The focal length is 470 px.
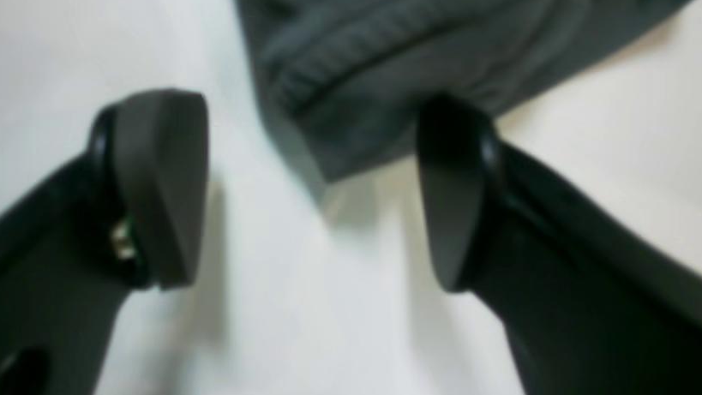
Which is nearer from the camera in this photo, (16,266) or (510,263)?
(16,266)

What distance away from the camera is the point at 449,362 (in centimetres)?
17.1

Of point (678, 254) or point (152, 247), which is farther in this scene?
point (678, 254)

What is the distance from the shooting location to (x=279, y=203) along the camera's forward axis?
0.148 meters

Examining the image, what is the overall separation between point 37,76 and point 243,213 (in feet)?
0.239

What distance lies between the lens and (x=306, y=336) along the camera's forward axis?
0.159 meters

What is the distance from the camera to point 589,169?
16.8 cm

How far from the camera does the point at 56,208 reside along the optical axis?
7.0 centimetres

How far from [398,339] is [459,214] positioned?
0.087m

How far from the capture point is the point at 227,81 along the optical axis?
0.455 feet

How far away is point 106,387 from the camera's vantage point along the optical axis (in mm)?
149

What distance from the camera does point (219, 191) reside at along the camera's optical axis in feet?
0.471

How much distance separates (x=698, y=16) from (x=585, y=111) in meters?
0.051

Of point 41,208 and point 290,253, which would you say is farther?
point 290,253

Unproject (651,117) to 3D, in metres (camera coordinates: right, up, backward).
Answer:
(0.102, 0.028, -0.169)

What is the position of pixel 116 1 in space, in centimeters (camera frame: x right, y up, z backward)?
(-6.9, 5.7, -12.8)
